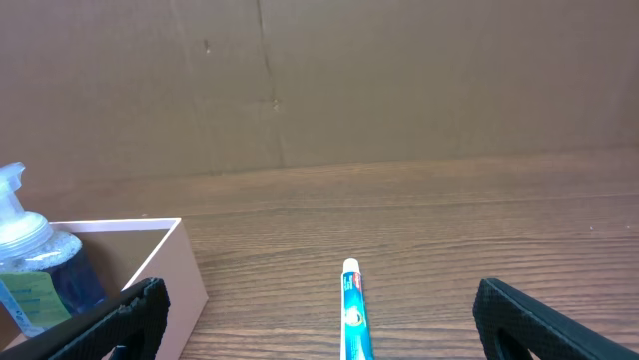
TCP advance needed to reach the box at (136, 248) = 19.3 centimeters
range to the toothpaste tube from gripper tips = 20.6 centimeters
the box lateral side relative to the gripper = left
